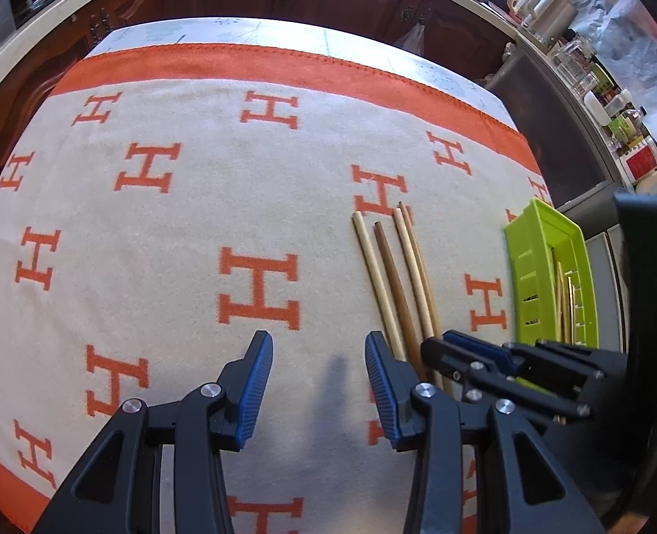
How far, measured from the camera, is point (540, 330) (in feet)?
0.56

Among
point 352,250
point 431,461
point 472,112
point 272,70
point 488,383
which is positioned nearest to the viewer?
point 431,461

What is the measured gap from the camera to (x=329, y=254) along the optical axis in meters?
0.17

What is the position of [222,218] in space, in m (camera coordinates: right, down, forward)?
(-0.065, -0.030, 0.160)

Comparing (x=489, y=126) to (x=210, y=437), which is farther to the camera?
(x=489, y=126)

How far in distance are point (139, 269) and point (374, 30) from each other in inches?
36.32

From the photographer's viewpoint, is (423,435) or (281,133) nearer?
(423,435)

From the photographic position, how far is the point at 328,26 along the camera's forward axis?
610mm

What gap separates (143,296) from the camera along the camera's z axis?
0.13 metres

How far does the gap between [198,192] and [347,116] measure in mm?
142

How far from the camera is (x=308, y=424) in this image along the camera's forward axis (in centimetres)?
13.8

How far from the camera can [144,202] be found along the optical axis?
0.15 m

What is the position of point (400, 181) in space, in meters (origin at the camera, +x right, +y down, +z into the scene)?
(0.058, -0.068, 0.207)

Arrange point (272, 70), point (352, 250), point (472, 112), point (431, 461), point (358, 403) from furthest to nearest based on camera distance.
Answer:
point (472, 112) → point (272, 70) → point (352, 250) → point (358, 403) → point (431, 461)

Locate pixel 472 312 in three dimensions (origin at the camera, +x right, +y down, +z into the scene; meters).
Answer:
(0.110, 0.035, 0.190)

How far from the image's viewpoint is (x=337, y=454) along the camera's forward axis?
13.6 centimetres

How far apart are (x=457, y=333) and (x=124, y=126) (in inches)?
11.54

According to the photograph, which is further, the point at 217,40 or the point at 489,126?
the point at 489,126

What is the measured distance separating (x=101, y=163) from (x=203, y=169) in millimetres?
90

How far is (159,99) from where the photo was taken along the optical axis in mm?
174

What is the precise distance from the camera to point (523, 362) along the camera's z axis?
4.86 inches

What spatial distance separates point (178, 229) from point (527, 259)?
0.27 metres

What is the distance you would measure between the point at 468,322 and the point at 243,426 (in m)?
0.17
